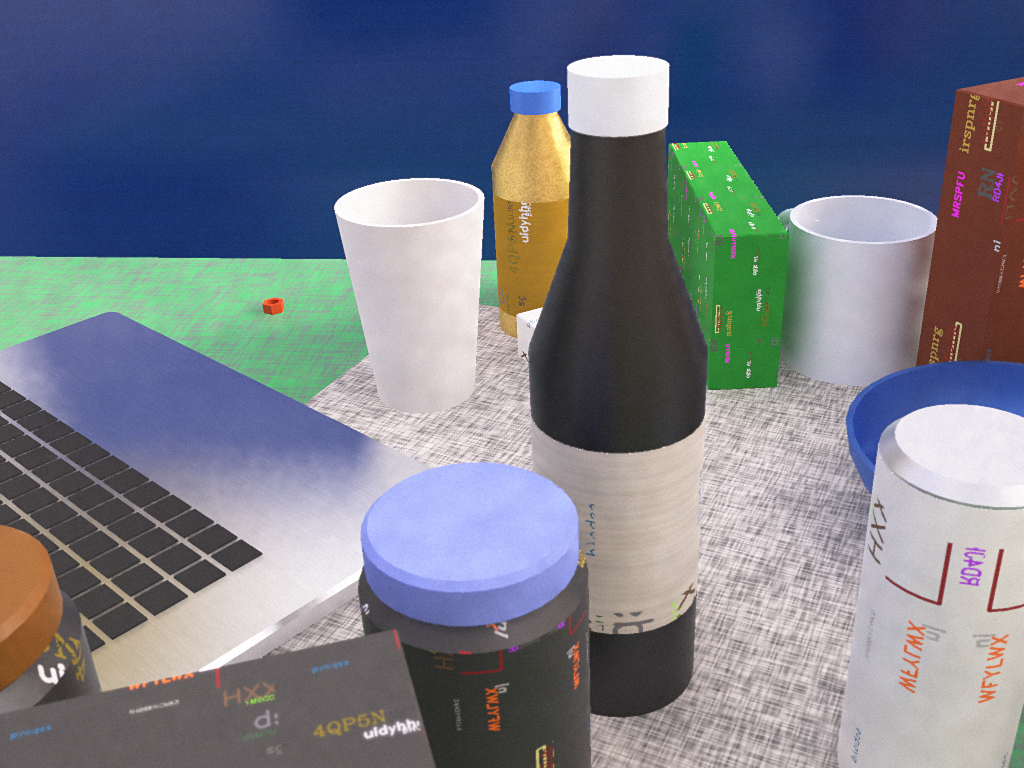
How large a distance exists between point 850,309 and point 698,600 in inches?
8.64

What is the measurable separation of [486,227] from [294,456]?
47.5cm

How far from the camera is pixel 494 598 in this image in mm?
278

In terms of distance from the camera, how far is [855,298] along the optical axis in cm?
59.7

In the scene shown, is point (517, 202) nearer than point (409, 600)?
No

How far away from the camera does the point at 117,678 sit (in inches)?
16.47

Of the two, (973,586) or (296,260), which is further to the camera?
(296,260)

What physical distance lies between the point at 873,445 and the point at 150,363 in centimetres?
41.6

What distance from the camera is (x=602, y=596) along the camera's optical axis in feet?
1.247

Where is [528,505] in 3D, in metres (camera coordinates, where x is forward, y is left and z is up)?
(0.305, -0.005, -0.034)

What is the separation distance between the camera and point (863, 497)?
52.4 centimetres

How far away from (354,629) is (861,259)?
0.331m

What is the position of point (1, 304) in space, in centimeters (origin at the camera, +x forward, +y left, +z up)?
(78.3, 36.6, 5.7)

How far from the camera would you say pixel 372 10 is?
2.985 ft

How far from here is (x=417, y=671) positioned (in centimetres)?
28.9

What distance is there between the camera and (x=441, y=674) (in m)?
0.287

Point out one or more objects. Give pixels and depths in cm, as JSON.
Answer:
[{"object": "bottle", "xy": [530, 199], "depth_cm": 64.6}, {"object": "cup", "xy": [416, 286], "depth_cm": 57.0}]

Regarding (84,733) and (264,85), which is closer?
(84,733)
